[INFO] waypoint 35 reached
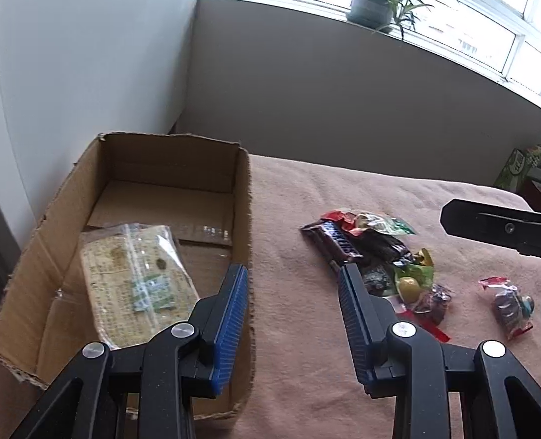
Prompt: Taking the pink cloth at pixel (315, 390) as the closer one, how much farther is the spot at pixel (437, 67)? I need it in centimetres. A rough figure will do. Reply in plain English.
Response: 47cm behind.

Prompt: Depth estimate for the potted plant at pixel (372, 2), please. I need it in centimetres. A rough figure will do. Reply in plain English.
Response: 63cm.

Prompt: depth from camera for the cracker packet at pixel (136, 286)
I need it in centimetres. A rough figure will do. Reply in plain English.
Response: Depth: 20cm.

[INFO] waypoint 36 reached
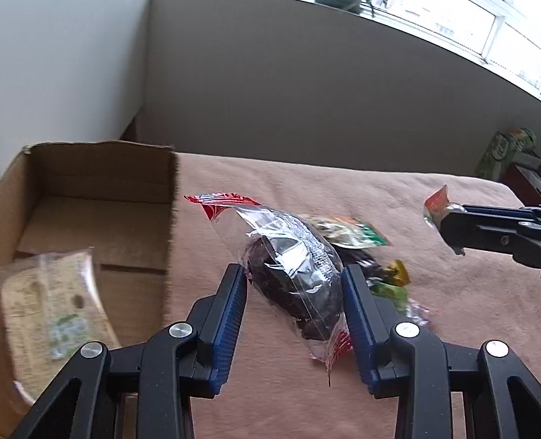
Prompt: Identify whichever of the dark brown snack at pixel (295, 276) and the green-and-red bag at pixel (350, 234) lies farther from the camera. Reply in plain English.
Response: the green-and-red bag

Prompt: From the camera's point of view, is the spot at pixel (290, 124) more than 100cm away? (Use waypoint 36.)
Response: no

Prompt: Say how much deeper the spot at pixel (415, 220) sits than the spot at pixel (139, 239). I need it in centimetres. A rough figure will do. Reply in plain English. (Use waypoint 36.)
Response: About 9cm.

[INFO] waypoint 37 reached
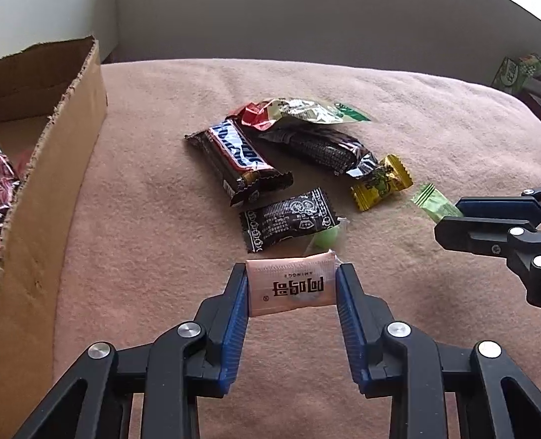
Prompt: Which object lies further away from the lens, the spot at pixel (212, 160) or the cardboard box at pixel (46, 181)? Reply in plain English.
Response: The spot at pixel (212, 160) is further.

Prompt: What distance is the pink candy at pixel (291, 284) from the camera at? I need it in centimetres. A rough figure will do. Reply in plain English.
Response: Roughly 12cm from the viewpoint.

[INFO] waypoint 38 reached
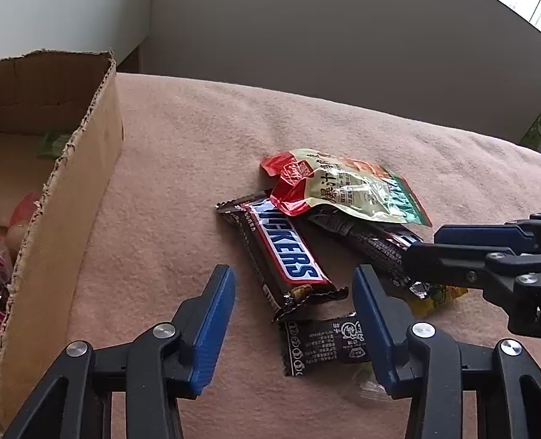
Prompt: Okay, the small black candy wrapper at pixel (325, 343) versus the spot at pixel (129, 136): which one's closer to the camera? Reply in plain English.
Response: Pretty sure it's the small black candy wrapper at pixel (325, 343).

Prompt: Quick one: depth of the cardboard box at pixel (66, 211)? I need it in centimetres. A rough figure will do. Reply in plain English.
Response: Close to 11cm.

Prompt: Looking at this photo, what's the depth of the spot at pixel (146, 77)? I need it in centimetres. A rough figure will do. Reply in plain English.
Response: It's 23cm away.

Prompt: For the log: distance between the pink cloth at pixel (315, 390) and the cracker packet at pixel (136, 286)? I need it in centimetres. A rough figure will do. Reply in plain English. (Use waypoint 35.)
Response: Roughly 15cm in a straight line.

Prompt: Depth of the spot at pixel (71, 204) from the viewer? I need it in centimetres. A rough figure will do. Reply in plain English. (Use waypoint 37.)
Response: Approximately 15cm.

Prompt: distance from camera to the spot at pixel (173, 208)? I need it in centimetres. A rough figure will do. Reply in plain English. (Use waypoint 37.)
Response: The depth is 17cm.

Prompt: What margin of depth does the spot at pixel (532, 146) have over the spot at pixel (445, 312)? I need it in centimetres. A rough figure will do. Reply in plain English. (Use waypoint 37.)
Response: 13cm more distance.

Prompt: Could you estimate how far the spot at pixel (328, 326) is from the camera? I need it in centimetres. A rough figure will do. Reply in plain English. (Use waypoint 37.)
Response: 14cm or so.

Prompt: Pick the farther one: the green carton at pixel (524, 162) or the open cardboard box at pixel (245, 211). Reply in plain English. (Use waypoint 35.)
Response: The green carton is more distant.

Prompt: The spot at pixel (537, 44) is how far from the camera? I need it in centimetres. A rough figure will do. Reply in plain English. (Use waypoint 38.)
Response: Estimated at 46cm.

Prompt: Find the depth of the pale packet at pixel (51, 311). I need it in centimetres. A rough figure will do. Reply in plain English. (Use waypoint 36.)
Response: The pale packet at pixel (51, 311) sits about 15cm away.

